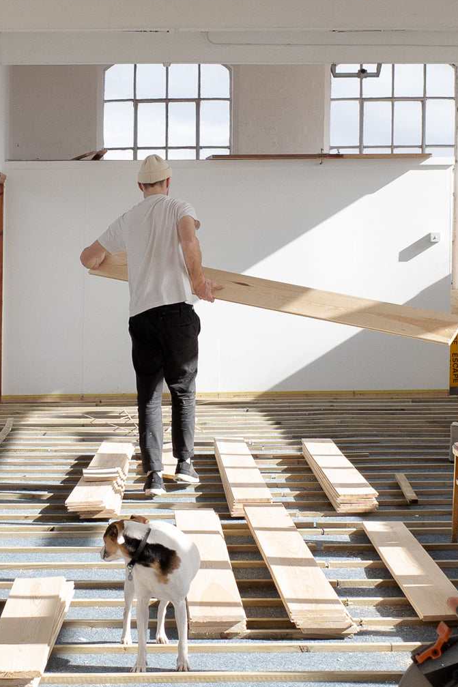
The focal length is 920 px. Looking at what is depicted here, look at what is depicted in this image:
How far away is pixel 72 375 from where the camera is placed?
9.66 metres

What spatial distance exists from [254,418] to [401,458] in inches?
75.6

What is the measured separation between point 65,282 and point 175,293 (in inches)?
189

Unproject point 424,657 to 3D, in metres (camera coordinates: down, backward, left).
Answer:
(0.60, -1.83, -0.37)

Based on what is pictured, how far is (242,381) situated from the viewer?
9.80 metres

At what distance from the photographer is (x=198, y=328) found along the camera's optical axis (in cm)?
502

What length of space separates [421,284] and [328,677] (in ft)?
23.8

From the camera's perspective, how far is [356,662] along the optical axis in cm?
322

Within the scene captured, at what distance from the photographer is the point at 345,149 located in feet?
38.3

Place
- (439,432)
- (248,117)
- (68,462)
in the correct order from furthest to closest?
(248,117)
(439,432)
(68,462)

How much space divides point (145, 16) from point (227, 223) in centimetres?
258

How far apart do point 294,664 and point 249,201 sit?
22.6ft

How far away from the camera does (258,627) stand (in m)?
3.53

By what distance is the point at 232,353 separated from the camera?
9769 mm

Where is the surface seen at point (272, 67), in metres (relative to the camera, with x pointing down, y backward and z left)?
(-3.40, -11.16, -0.54)

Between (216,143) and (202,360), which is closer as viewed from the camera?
(202,360)

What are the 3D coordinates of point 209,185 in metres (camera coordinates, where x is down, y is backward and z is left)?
(-1.65, -9.54, 0.21)

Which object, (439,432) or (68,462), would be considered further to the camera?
(439,432)

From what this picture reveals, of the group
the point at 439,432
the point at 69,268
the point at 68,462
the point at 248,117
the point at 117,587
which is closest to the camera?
the point at 117,587

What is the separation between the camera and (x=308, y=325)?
983 centimetres

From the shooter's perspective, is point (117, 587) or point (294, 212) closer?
point (117, 587)

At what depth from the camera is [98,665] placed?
10.4ft

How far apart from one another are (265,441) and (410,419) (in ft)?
5.70
